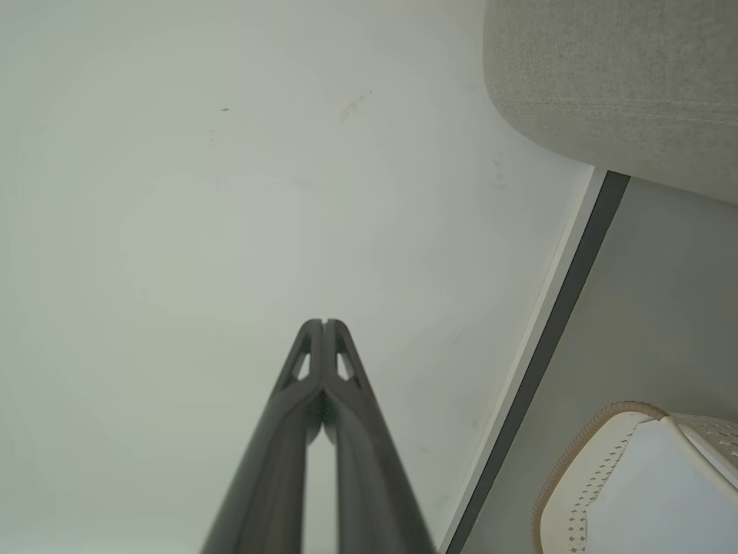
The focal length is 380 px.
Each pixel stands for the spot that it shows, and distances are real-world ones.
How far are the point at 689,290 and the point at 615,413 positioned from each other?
0.212 m

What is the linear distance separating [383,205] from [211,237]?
10.23 inches

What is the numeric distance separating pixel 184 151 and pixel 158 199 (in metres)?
0.079

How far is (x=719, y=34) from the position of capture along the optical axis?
165 millimetres

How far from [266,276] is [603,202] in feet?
1.768

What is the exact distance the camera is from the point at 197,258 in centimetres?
54.9

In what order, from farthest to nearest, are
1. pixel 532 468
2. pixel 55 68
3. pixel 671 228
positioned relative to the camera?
1. pixel 532 468
2. pixel 671 228
3. pixel 55 68

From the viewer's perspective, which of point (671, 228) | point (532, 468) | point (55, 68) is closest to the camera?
point (55, 68)

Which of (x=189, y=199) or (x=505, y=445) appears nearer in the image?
(x=189, y=199)

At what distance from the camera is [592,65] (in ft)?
0.791

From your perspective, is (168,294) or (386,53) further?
(168,294)

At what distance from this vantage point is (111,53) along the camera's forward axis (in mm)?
429

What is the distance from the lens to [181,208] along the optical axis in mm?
516

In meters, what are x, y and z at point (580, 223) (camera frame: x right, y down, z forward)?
(0.328, -0.083, 0.626)

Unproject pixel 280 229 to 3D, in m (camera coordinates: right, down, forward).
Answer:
(-0.135, -0.071, 0.555)

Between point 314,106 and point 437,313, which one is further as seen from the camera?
point 437,313

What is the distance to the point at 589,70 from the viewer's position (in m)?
0.245

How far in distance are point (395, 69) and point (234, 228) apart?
0.305m

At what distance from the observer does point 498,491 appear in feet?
2.798

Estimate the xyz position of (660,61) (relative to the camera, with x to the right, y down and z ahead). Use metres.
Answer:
(0.142, -0.105, 0.196)

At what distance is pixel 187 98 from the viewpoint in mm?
466

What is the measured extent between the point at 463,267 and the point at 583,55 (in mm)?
407

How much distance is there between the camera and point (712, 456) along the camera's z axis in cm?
32.0
